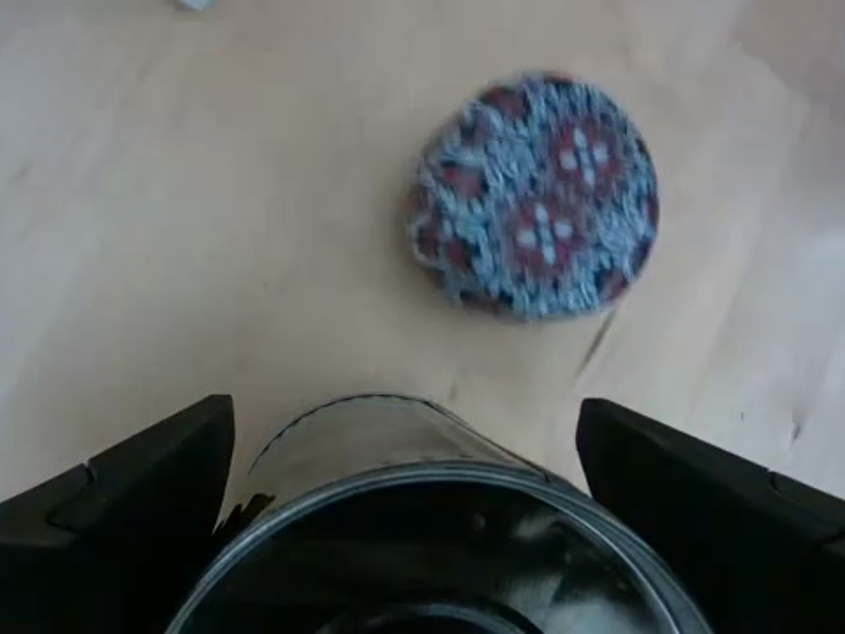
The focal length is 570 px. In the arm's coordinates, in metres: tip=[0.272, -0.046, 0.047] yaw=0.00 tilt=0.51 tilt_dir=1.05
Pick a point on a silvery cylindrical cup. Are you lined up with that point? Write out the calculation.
Silvery cylindrical cup: pixel (435, 518)
Spot straight below the gripper: (339, 407)
Gap right in the image ≈ -0.006 m (measured in the arm's xy plane; from this camera angle, the point appears right of the landing spot)
Gap up in the image ≈ -0.011 m
Image right, in the arm's axes = (cos(yaw), sin(yaw)) = (cos(0.00), sin(0.00)) = (1.000, 0.000)
Image up, in the arm's axes = (-sin(yaw), cos(yaw)) = (0.000, 1.000)
Move = gap right × image right + gap up × image up = -0.006 × (1.000, 0.000) + (-0.011) × (0.000, 1.000) = (-0.006, -0.011) m
New position = tip + move = (0.272, -0.046) + (-0.006, -0.011) = (0.266, -0.057) m
Distance to move = √((-0.006)² + (-0.011)²) = 0.013 m
Lined up (within 0.02 m)? 0.013 < 0.02, so yes
